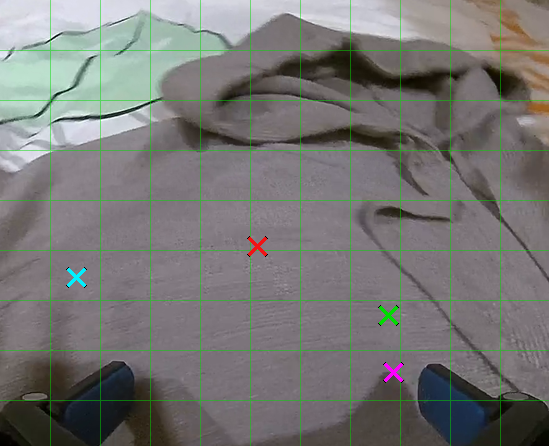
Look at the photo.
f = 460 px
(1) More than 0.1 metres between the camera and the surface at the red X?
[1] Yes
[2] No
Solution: [1] Yes
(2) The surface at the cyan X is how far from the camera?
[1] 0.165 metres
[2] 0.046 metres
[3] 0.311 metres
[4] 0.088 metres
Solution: [1] 0.165 metres
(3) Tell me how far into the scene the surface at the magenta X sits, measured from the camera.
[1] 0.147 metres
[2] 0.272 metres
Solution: [1] 0.147 metres
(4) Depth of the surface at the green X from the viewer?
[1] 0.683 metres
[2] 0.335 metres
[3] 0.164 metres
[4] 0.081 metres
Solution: [3] 0.164 metres
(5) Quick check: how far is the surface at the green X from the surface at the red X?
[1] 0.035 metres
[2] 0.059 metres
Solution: [2] 0.059 metres
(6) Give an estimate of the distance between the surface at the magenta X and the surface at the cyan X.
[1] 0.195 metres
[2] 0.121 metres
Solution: [2] 0.121 metres
